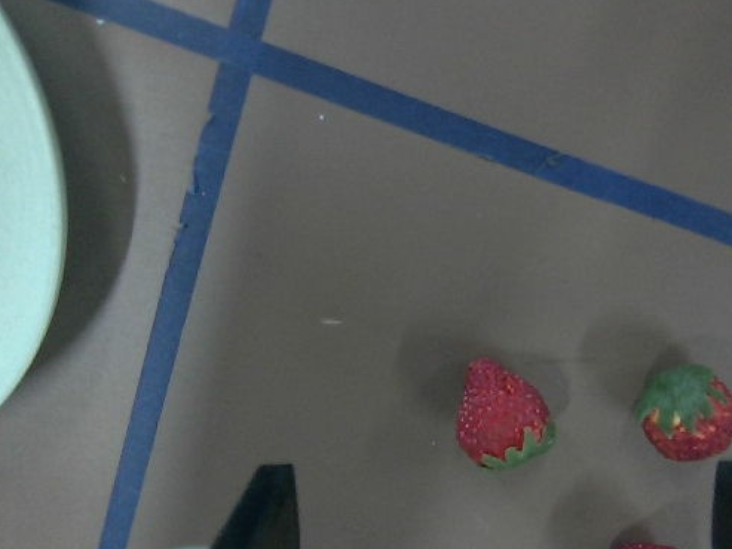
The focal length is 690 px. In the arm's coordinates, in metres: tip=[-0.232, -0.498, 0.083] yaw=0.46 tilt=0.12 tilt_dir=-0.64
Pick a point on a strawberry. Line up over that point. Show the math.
Strawberry: pixel (505, 426)
Spot straight below the gripper: (478, 356)
Error right in the picture ≈ 0.007 m
Error up in the picture ≈ -0.016 m
Picture right, in the arm's axes = (cos(yaw), sin(yaw)) = (cos(0.46), sin(0.46)) = (0.896, 0.444)
Picture up, in the arm's axes = (-sin(yaw), cos(yaw)) = (-0.444, 0.896)
Move = error right × picture right + error up × picture up = 0.007 × (0.896, 0.444) + (-0.016) × (-0.444, 0.896) = (0.013, -0.011) m
New position = tip + move = (-0.232, -0.498) + (0.013, -0.011) = (-0.219, -0.509) m
Length of the move = √(0.013² + (-0.011)²) = 0.017 m
Already lined up (within 0.02 m)? 0.017 < 0.02, so yes
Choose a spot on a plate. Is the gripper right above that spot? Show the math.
Plate: pixel (14, 159)
Spot straight below the gripper: (478, 356)
Error right in the picture ≈ -0.134 m
Error up in the picture ≈ 0.068 m
Picture right, in the arm's axes = (cos(yaw), sin(yaw)) = (cos(0.46), sin(0.46)) = (0.896, 0.444)
Picture up, in the arm's axes = (-sin(yaw), cos(yaw)) = (-0.444, 0.896)
Move = error right × picture right + error up × picture up = -0.134 × (0.896, 0.444) + 0.068 × (-0.444, 0.896) = (-0.150, 0.001) m
New position = tip + move = (-0.232, -0.498) + (-0.150, 0.001) = (-0.382, -0.497) m
Length of the move = √((-0.150)² + 0.001²) = 0.150 m
Lined up (within 0.02 m)? 0.150 ≥ 0.02, so no
